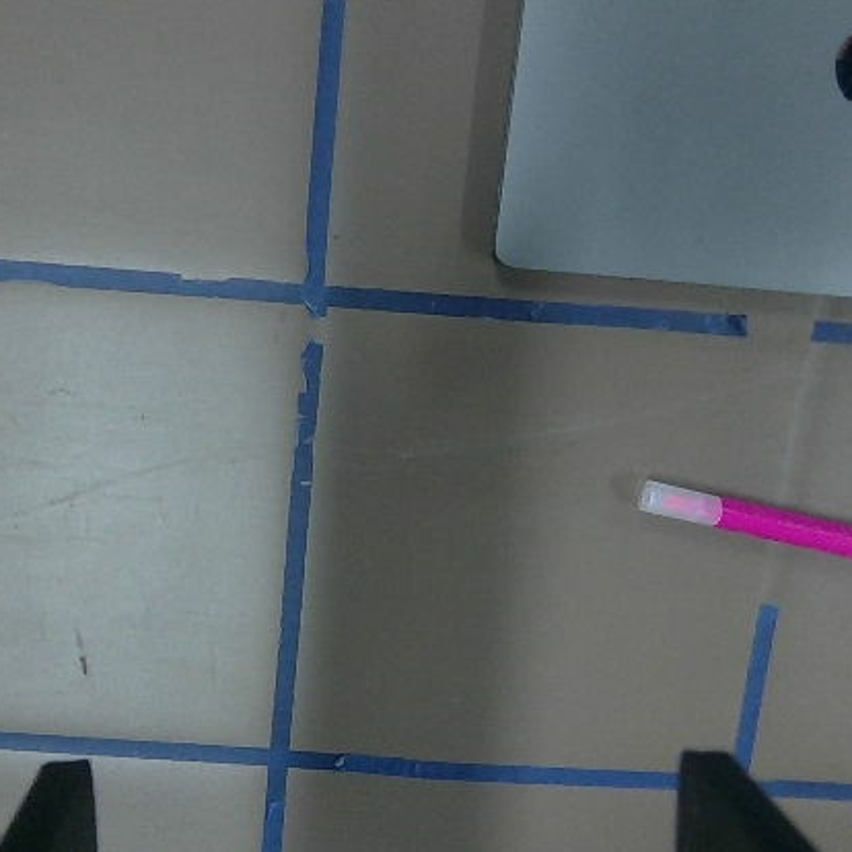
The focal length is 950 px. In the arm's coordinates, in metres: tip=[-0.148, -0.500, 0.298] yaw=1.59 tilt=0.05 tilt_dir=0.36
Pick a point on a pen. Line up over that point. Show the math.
Pen: pixel (663, 501)
Spot straight below the gripper: (326, 453)
Offset right in the image ~ 0.162 m
Offset up in the image ~ -0.026 m
Image right, in the arm's axes = (cos(yaw), sin(yaw)) = (cos(1.59), sin(1.59)) = (-0.019, 1.000)
Image up, in the arm's axes = (-sin(yaw), cos(yaw)) = (-1.000, -0.019)
Move = offset right * image right + offset up * image up = 0.162 * (-0.019, 1.000) + (-0.026) * (-1.000, -0.019) = (0.023, 0.162) m
Goal = tip + move = (-0.148, -0.500) + (0.023, 0.162) = (-0.125, -0.338) m
Length of the move = sqrt(0.023**2 + 0.162**2) = 0.164 m
Lined up to begin with (within 0.02 m)? 0.164 >= 0.02, so no
